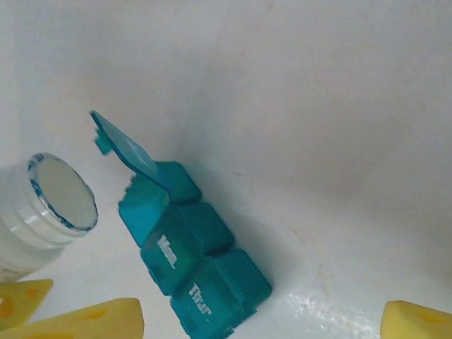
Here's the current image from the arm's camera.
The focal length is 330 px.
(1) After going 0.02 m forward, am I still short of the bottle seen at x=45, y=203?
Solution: yes
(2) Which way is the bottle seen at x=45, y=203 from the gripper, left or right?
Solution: left
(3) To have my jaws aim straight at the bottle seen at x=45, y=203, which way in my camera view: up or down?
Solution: up
